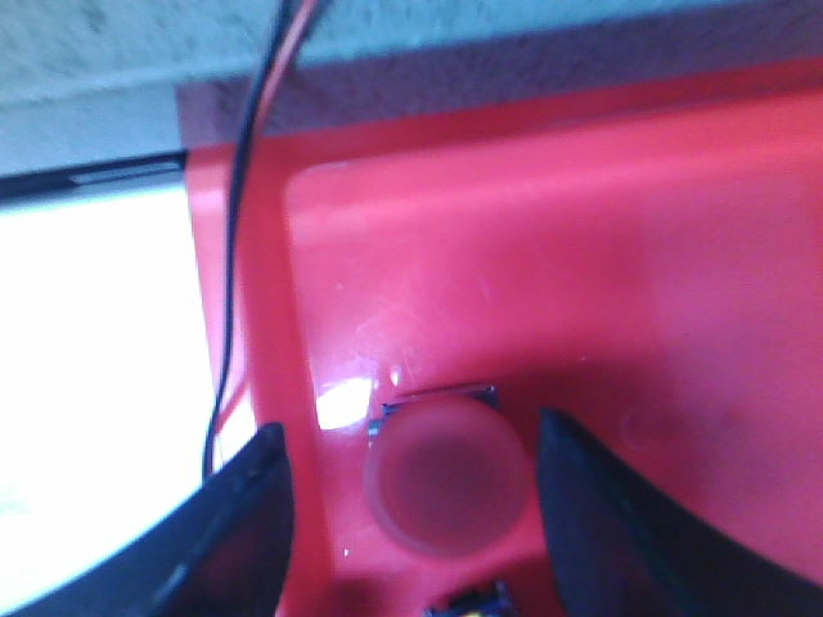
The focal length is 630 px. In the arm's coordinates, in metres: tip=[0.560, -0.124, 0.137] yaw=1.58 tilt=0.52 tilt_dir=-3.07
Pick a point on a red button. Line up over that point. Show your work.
Red button: pixel (444, 469)
Where the gripper would land: (427, 454)
Offset right in the image ≈ 0.004 m
Offset up in the image ≈ -0.003 m
Image right, in the arm's axes = (cos(yaw), sin(yaw)) = (cos(1.58), sin(1.58)) = (-0.009, 1.000)
Image up, in the arm's axes = (-sin(yaw), cos(yaw)) = (-1.000, -0.009)
Move = offset right · image right + offset up · image up = 0.004 · (-0.009, 1.000) + (-0.003) · (-1.000, -0.009) = (0.003, 0.004) m
Goal = tip + move = (0.560, -0.124) + (0.003, 0.004) = (0.563, -0.120) m
Distance to move = √(0.003² + 0.004²) = 0.005 m
Lined up already (within 0.02 m)? 0.005 < 0.02, so yes
